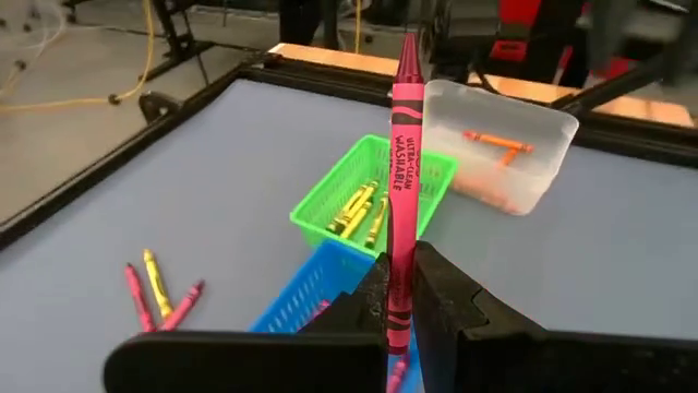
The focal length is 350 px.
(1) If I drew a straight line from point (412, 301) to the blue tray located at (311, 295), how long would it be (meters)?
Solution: They're about 0.222 m apart.
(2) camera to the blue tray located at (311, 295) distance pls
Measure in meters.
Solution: About 0.295 m.
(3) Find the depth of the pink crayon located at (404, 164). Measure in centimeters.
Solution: Roughly 9.2 cm.
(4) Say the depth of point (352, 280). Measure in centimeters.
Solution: Maybe 30.4 cm.
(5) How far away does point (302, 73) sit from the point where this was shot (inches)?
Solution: Roughly 24.9 in from the viewpoint.
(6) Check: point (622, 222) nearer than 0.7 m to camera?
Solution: yes
